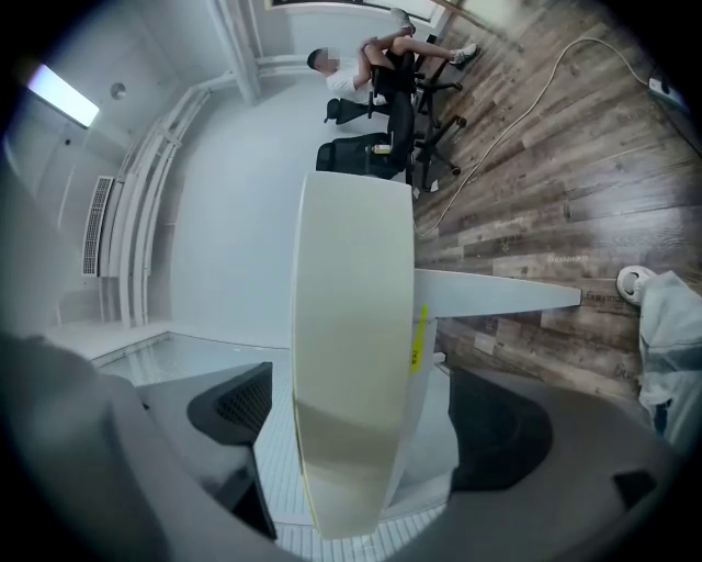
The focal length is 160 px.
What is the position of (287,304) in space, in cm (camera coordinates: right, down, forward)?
(-56.0, 18.5, 135.8)

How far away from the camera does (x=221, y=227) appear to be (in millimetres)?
1319

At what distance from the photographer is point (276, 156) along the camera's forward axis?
139.7cm

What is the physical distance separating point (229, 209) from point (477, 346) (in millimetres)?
2290

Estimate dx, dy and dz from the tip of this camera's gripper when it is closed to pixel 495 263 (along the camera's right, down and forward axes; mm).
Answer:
(782, -158, 633)

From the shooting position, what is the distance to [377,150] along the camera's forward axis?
4.017 ft

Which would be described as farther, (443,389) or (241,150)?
(241,150)

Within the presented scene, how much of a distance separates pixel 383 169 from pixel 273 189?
1038mm

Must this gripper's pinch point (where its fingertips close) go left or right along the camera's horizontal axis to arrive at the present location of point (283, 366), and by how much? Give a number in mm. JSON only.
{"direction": "left", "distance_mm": 455}

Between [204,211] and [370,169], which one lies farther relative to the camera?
[204,211]

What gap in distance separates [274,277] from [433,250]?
4.596 ft

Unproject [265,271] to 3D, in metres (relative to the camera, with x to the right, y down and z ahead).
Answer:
(-0.765, -0.100, 1.353)

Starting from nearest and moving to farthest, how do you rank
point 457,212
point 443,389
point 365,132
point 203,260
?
1. point 443,389
2. point 457,212
3. point 203,260
4. point 365,132

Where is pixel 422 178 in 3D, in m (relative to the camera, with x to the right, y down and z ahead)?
(0.642, -0.968, 1.316)

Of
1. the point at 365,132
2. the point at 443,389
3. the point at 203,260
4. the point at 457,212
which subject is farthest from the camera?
the point at 365,132

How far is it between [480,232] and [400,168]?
775 mm

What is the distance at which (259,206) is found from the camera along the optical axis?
1.372m

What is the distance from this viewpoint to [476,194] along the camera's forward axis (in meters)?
0.855

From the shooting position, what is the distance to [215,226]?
1.312m

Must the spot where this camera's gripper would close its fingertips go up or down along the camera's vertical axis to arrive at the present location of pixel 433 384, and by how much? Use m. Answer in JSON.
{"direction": "down", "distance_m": 0.557}

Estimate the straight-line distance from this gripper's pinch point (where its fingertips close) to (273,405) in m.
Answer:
0.817

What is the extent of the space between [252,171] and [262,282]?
1.170 m

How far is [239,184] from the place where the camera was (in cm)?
134.7

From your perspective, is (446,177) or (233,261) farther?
(233,261)

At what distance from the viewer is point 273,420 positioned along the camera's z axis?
532mm

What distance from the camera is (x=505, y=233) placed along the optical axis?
67.6 cm

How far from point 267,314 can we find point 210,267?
0.754 m
